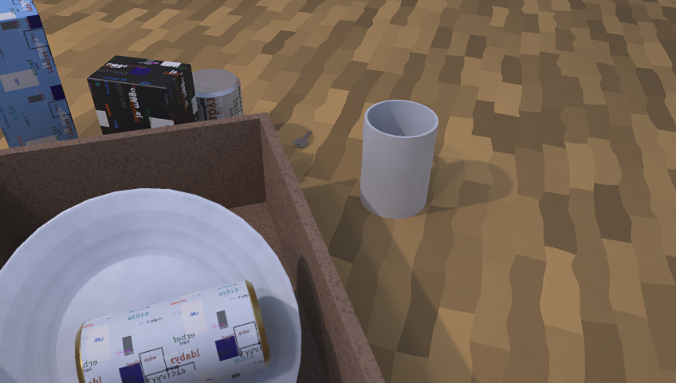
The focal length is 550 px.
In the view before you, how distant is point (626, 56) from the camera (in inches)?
40.56

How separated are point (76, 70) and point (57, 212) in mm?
441

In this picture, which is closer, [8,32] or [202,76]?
[8,32]

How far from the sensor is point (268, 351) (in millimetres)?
383

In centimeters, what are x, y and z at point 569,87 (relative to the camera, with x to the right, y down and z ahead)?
(39.1, -17.6, 92.6)

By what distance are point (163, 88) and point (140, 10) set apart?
696mm

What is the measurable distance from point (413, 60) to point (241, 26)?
35.9 cm

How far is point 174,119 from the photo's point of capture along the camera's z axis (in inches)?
23.12

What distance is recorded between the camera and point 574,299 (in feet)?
1.834

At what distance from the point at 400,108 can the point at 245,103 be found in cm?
30.6

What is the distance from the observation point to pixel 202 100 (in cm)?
65.6

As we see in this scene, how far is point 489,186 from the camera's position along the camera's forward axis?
2.313ft

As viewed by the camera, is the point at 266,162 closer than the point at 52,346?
No

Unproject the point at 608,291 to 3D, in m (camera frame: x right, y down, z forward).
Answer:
(0.281, 0.104, 0.569)

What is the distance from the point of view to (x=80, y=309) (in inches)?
17.02

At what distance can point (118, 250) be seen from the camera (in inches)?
17.40
